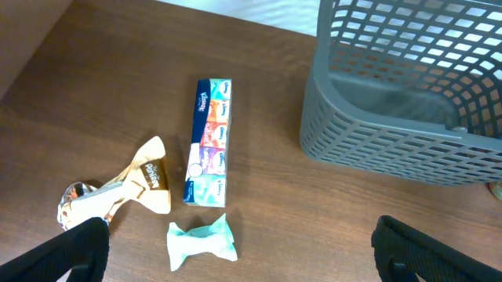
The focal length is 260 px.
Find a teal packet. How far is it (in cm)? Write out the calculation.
Pixel: (208, 239)
Edges: (167, 247), (232, 237)
Size in the image = sqrt((232 - 167)^2 + (247 - 237)^2) = 66 px
Physical size ≈ 11.4 cm
Distance = focal length * physical size / size in the image = 260 * 11.4 / 66 = 44.9 cm
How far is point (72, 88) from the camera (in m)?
0.581
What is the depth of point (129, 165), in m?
0.522
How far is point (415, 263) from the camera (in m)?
0.073
